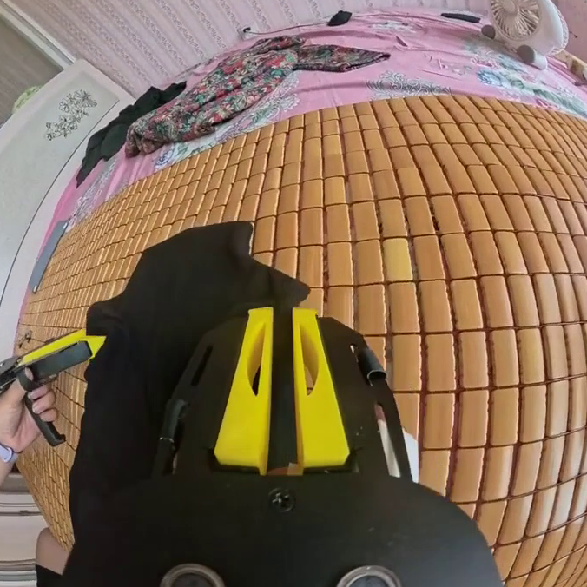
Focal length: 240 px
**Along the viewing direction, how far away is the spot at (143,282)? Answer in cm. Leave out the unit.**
25.9

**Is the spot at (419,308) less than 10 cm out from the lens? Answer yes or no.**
no

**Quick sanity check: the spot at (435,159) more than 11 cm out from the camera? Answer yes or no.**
yes

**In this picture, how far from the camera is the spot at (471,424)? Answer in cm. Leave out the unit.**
12.1

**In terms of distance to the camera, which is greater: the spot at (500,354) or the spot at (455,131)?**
spot at (455,131)

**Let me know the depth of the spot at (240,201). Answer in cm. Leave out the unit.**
27.3

